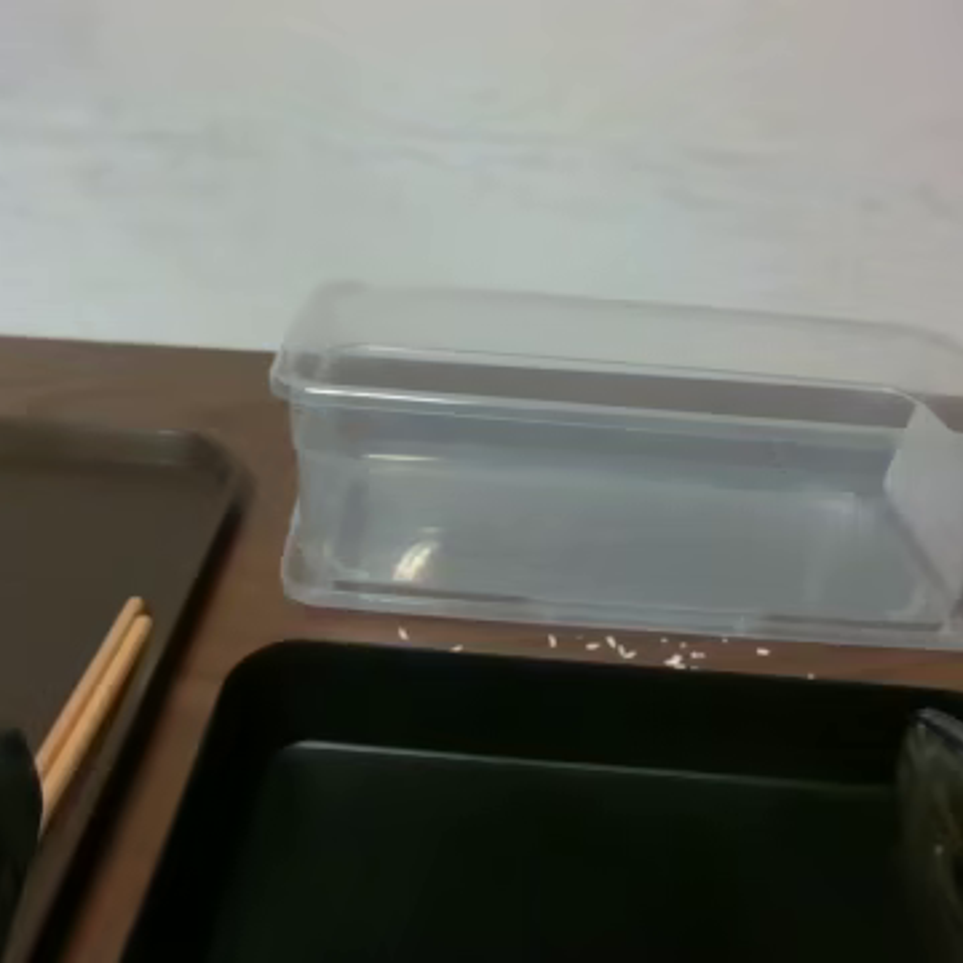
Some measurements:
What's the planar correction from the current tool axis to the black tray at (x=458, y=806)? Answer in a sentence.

The in-plane displacement from the gripper axis to the black tray at (x=458, y=806) amounts to 0.1 in right and 6.0 in down.

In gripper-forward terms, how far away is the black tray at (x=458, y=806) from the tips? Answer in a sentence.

To be level with the black tray at (x=458, y=806), the gripper must still advance 5.8 in.

